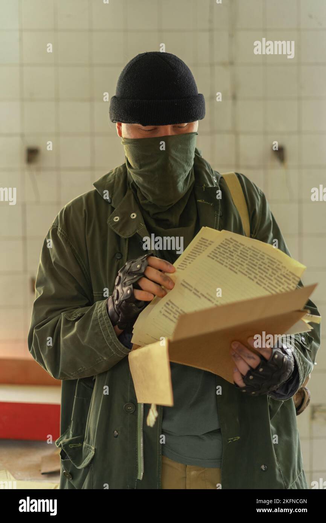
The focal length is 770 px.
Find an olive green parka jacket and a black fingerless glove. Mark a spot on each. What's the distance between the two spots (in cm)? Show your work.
Olive green parka jacket: pixel (104, 358), depth ≈ 165.9 cm
Black fingerless glove: pixel (125, 295), depth ≈ 156.4 cm
Offset in the image plane ≈ 14.9 cm
Depth offset = 165.9 - 156.4 = 9.5 cm
Distance = √(offset in the image plane² + depth offset²) = √(14.9² + 9.5²) = 17.7 cm
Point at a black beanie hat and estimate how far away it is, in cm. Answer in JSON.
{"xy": [157, 92], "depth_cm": 172.5}
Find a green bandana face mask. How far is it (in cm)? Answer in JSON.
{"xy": [161, 167], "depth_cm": 177.3}
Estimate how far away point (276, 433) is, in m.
1.78
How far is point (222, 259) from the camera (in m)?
1.57
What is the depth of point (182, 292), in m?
1.54
